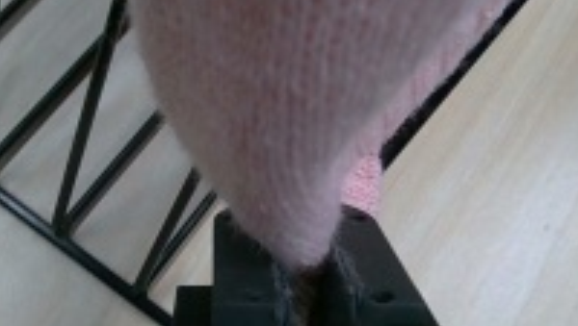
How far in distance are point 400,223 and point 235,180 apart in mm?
139

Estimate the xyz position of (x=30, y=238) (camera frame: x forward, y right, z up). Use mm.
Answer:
(190, -82, -24)

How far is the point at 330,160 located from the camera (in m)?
0.08

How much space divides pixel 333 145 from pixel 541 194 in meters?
0.17

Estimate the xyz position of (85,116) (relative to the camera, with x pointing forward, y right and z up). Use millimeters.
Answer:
(157, -52, 12)

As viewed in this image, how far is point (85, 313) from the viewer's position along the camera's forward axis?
0.610ft

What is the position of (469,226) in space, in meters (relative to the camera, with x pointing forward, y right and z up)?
(0.220, 0.061, -0.022)

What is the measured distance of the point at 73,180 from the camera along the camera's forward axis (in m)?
0.17

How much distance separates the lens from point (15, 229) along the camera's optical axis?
0.19 metres

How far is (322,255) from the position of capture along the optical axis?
0.10m

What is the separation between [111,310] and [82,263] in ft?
0.06

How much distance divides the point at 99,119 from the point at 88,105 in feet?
0.17

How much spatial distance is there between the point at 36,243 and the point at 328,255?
0.13 metres

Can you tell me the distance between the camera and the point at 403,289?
0.276ft

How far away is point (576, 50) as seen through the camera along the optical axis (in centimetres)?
25.3

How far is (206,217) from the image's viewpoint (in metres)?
0.20

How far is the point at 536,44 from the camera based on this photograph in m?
0.25
